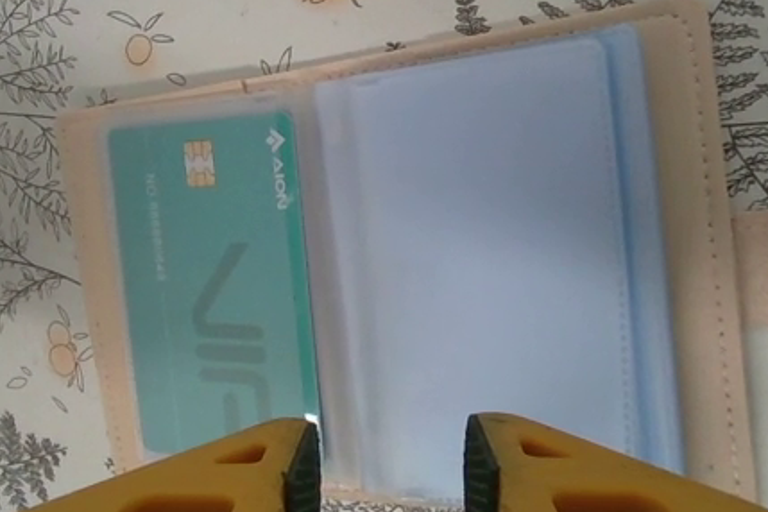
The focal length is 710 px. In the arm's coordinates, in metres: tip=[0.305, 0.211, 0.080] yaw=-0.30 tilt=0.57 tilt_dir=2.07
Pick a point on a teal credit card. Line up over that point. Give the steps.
Teal credit card: pixel (210, 204)
Going straight down, the gripper lands at: (511, 335)
Gap right in the picture ~ -0.074 m
Gap up in the picture ~ 0.026 m
Picture right, in the arm's axes = (cos(yaw), sin(yaw)) = (cos(-0.30), sin(-0.30)) = (0.955, -0.296)
Picture up, in the arm's axes = (-sin(yaw), cos(yaw)) = (0.296, 0.955)
Move = gap right * picture right + gap up * picture up = -0.074 * (0.955, -0.296) + 0.026 * (0.296, 0.955) = (-0.063, 0.047) m
Target = tip + move = (0.305, 0.211) + (-0.063, 0.047) = (0.242, 0.258) m
Length of the move = sqrt((-0.063)**2 + 0.047**2) = 0.079 m
Already lined up (within 0.02 m)? 0.079 >= 0.02, so no
